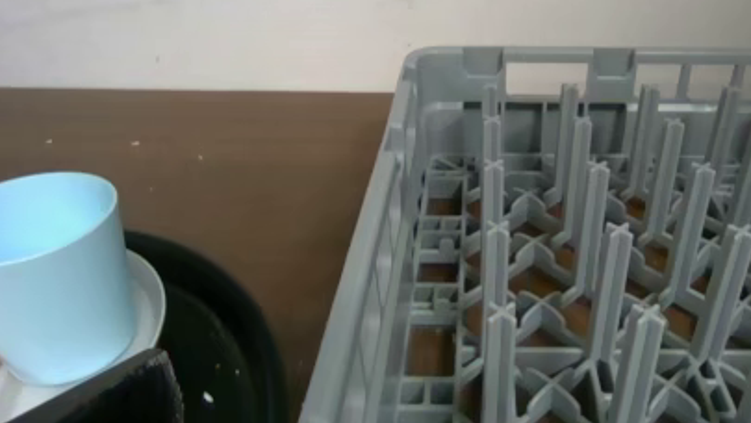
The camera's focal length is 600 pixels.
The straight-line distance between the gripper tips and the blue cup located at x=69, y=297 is 24.4 cm.
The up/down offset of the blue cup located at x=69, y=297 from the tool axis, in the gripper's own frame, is 9.3 cm down.
